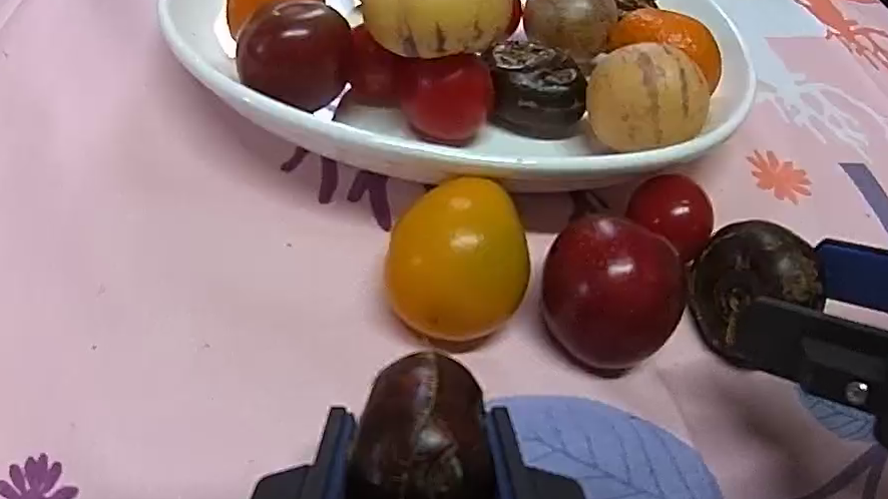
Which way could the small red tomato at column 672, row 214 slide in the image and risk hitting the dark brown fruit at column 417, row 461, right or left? left
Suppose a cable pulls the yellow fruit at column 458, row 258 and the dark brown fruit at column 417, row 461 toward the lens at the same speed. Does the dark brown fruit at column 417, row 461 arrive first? yes
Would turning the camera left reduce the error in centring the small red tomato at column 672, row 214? no
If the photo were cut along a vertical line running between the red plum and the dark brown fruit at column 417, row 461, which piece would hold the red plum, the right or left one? right
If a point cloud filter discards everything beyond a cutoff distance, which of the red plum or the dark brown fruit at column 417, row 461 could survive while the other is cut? the dark brown fruit
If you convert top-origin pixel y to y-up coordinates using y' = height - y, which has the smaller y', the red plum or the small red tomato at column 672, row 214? the red plum
